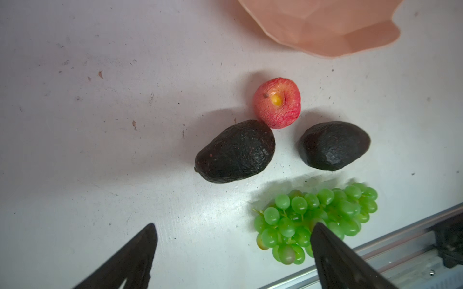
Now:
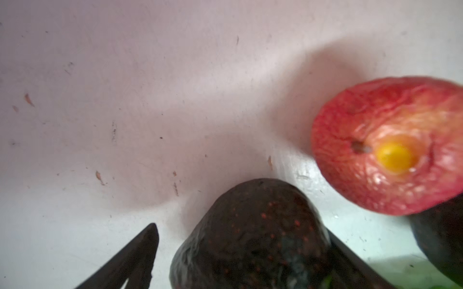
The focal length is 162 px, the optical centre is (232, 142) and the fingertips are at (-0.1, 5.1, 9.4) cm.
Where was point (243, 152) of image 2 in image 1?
[222, 114]
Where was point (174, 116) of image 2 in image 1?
[188, 93]
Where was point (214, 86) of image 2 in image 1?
[209, 81]
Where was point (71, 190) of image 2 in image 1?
[112, 133]
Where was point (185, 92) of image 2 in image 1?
[195, 82]
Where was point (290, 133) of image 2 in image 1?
[244, 106]
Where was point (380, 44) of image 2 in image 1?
[277, 74]
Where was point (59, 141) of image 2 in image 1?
[112, 100]
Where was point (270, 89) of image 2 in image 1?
[235, 86]
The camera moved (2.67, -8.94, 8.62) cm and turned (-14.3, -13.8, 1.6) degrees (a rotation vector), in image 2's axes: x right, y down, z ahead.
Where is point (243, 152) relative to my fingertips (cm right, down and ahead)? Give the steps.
Same point in image 1: (222, 114)
Lens distortion: small
Without the rotation = (222, 114) rotated by (14.3, 13.8, -1.6) degrees = (261, 68)
Disparity in y = 68 - 152 = -84 px
Pixels from centre = 68 - 142 = -74 px
Depth = (focal length * move down - pixels from centre * move ahead) / disparity = (162 * (-8.94) - (-74) * 8.62) / (-84) = (-1448.28 - (-637.88)) / (-84) = -810.4 / (-84) = 9.6 cm
Right of the camera = (x - centre x) * depth / focal length = (243 - 232) * 9.6 / 162 = 0.7 cm
Down from the camera = (y - centre y) * depth / focal length = (152 - 142) * 9.6 / 162 = 0.6 cm
From the fingertips = (right, down, depth) - fingertips = (0.7, 0.6, 9.6) - (-0.1, 5.1, 9.4) = (0.8, -4.5, 0.2) cm
Is that point where the fingertips would close? no
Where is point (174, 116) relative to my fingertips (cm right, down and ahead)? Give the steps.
Same point in image 1: (188, 93)
Lens distortion: small
Without the rotation = (188, 93) rotated by (14.3, 13.8, -1.6) degrees = (224, 48)
Disparity in y = 48 - 116 = -68 px
Pixels from centre = 48 - 142 = -94 px
Depth = (focal length * move down - pixels from centre * move ahead) / disparity = (162 * (-8.94) - (-94) * 8.62) / (-68) = (-1448.28 - (-810.28)) / (-68) = -638 / (-68) = 9.4 cm
Right of the camera = (x - centre x) * depth / focal length = (174 - 232) * 9.4 / 162 = -3.4 cm
Down from the camera = (y - centre y) * depth / focal length = (116 - 142) * 9.4 / 162 = -1.5 cm
From the fingertips = (right, down, depth) - fingertips = (-3.4, -1.5, 9.4) - (-0.1, 5.1, 9.4) = (-3.3, -6.6, 0.0) cm
Is that point where the fingertips would close? no
